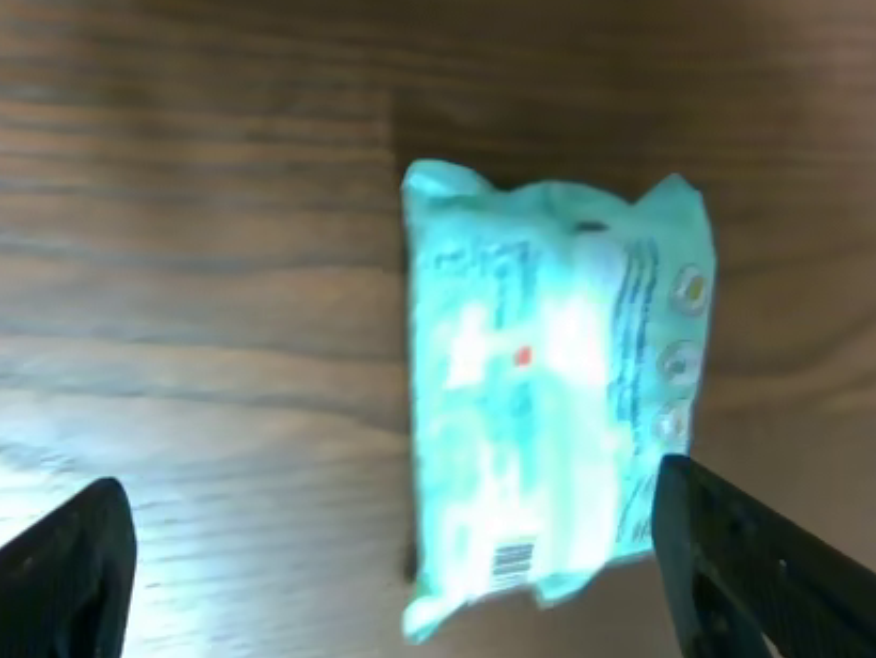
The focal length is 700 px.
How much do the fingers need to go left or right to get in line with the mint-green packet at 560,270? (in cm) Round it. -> 4 cm to the right.
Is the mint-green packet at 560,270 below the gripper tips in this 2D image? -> No.
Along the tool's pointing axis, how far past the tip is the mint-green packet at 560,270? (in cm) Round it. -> Approx. 8 cm.
